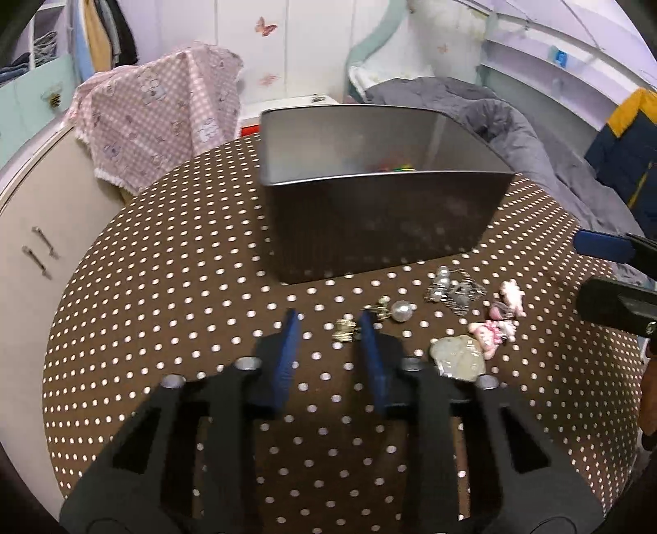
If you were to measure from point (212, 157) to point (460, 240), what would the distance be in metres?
0.247

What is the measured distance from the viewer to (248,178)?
0.210 metres

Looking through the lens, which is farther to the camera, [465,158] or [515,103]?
[515,103]

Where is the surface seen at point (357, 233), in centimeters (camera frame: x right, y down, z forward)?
(1.3, -1.0, 12.2)

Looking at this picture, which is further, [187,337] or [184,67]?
[184,67]

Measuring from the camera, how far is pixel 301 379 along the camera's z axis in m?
0.109

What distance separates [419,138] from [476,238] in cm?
9.5

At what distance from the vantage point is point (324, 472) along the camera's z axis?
80 millimetres

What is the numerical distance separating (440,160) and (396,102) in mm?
1139

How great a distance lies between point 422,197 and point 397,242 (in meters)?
0.031

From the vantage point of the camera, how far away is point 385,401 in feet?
0.210

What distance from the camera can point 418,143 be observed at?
0.625 ft

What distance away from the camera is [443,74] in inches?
54.41

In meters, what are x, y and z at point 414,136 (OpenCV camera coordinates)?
(0.069, -0.097, 0.184)

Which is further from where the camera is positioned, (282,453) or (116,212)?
(116,212)

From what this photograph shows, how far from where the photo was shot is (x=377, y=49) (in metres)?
1.181

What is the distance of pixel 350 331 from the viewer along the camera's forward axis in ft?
0.411
